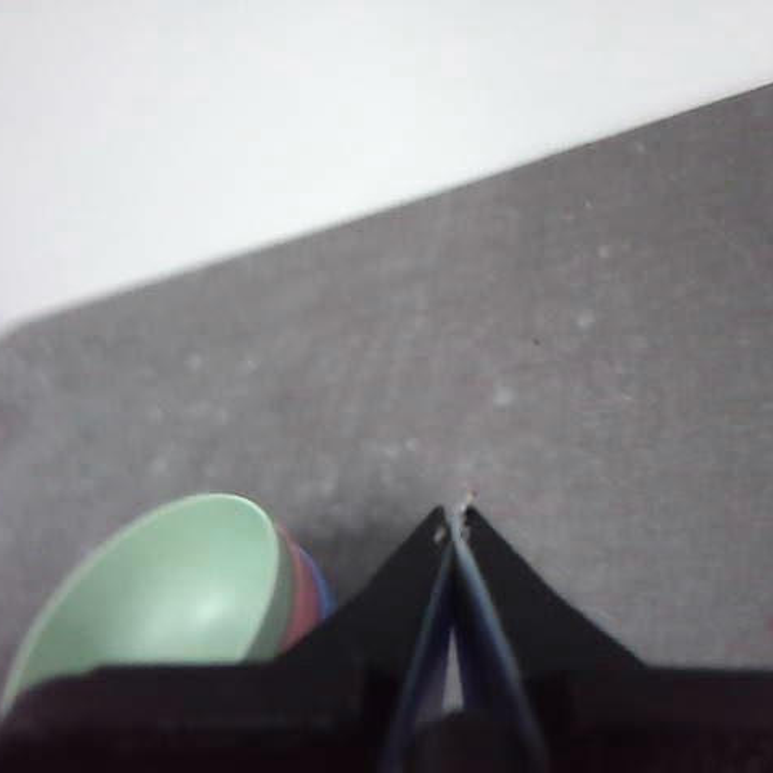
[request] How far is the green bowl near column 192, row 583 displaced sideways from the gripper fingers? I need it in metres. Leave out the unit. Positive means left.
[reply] +0.160
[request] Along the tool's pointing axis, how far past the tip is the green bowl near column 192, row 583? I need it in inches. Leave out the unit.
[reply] 10.2
